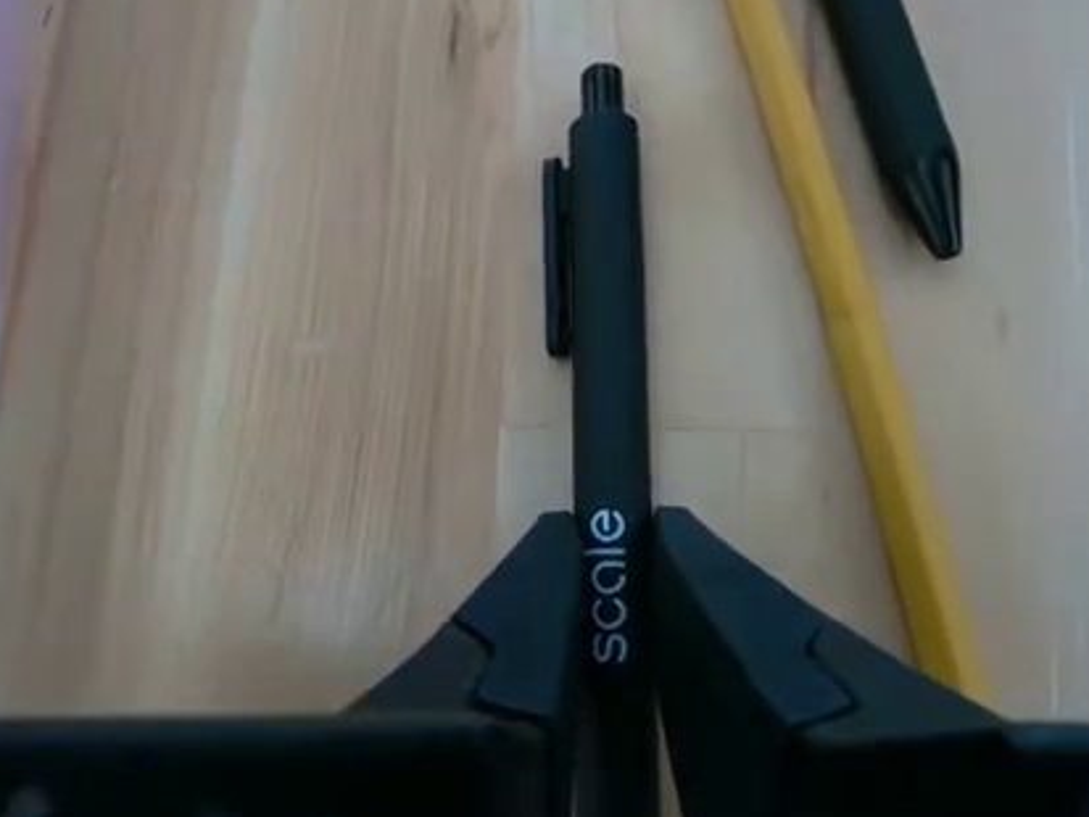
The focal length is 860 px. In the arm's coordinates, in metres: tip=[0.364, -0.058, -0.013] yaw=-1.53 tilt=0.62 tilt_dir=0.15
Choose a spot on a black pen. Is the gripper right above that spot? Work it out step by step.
Black pen: at (605, 322)
Where the gripper would land: (623, 559)
Error right in the picture ≈ -0.002 m
Error up in the picture ≈ 0.027 m
Picture right, in the arm's axes = (cos(yaw), sin(yaw)) = (cos(-1.53), sin(-1.53)) = (0.041, -0.999)
Picture up, in the arm's axes = (-sin(yaw), cos(yaw)) = (0.999, 0.041)
Move = error right × picture right + error up × picture up = -0.002 × (0.041, -0.999) + 0.027 × (0.999, 0.041) = (0.027, 0.003) m
Goal = tip + move = (0.364, -0.058) + (0.027, 0.003) = (0.391, -0.055) m
Length of the move = √(0.027² + 0.003²) = 0.027 m
Lined up (within 0.02 m)? 0.027 ≥ 0.02, so no
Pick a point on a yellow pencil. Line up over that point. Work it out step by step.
Yellow pencil: at (845, 351)
Where the gripper would land: (623, 559)
Error right in the picture ≈ 0.028 m
Error up in the picture ≈ 0.025 m
Picture right, in the arm's axes = (cos(yaw), sin(yaw)) = (cos(-1.53), sin(-1.53)) = (0.041, -0.999)
Picture up, in the arm's axes = (-sin(yaw), cos(yaw)) = (0.999, 0.041)
Move = error right × picture right + error up × picture up = 0.028 × (0.041, -0.999) + 0.025 × (0.999, 0.041) = (0.026, -0.027) m
Goal = tip + move = (0.364, -0.058) + (0.026, -0.027) = (0.390, -0.085) m
Length of the move = √(0.026² + (-0.027)²) = 0.037 m
Lined up before moving (within 0.02 m)? 0.037 ≥ 0.02, so no
